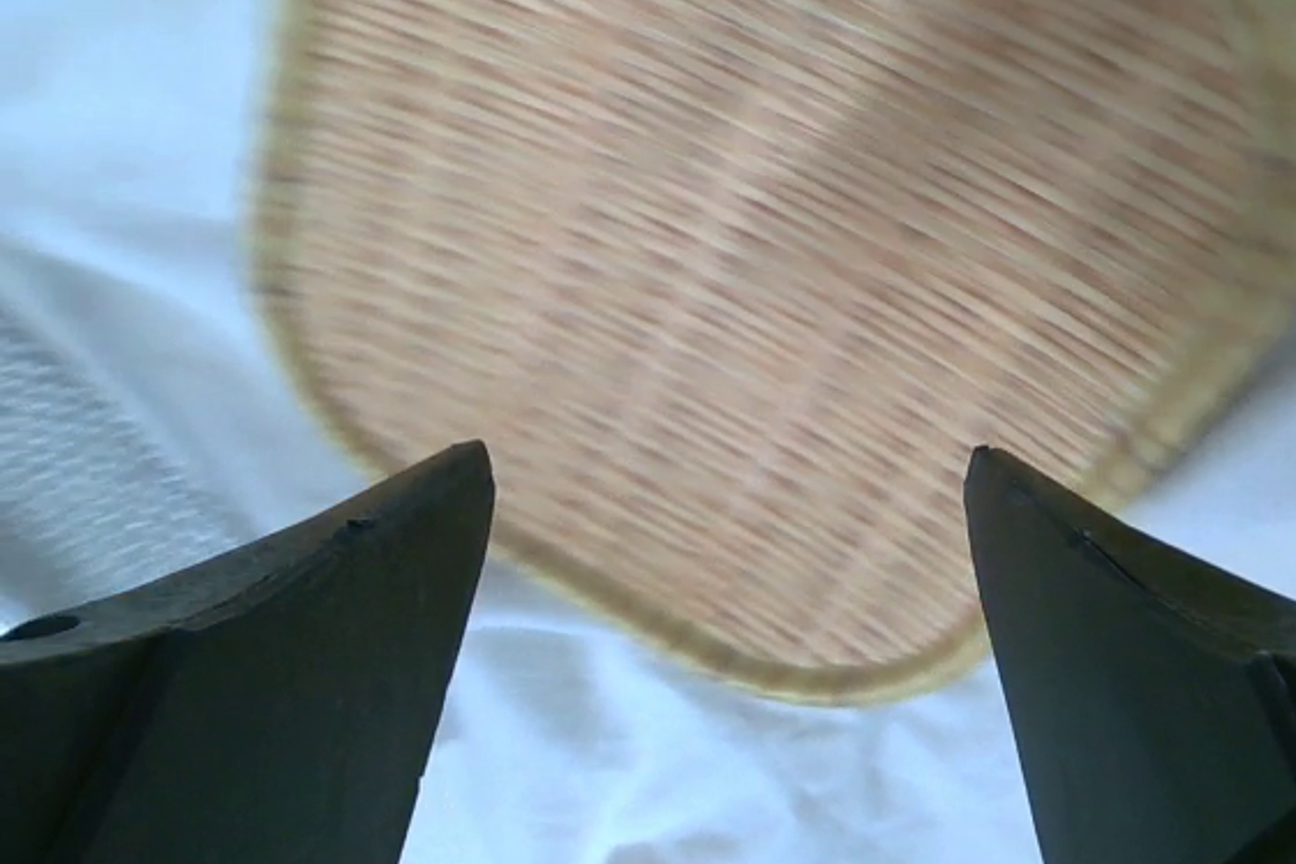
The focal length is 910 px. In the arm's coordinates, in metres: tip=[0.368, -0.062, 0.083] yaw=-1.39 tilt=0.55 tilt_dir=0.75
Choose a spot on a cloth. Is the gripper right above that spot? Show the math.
Cloth: at (604, 781)
Where the gripper would land: (828, 326)
Offset right in the picture ≈ -0.073 m
Offset up in the picture ≈ -0.172 m
Picture right, in the arm's axes = (cos(yaw), sin(yaw)) = (cos(-1.39), sin(-1.39)) = (0.180, -0.984)
Picture up, in the arm's axes = (-sin(yaw), cos(yaw)) = (0.984, 0.180)
Move = offset right · picture right + offset up · picture up = -0.073 · (0.180, -0.984) + (-0.172) · (0.984, 0.180) = (-0.182, 0.041) m
Target = tip + move = (0.368, -0.062) + (-0.182, 0.041) = (0.186, -0.021) m
Distance to move = √((-0.182)² + 0.041²) = 0.187 m
Lined up (within 0.02 m)? 0.187 ≥ 0.02, so no
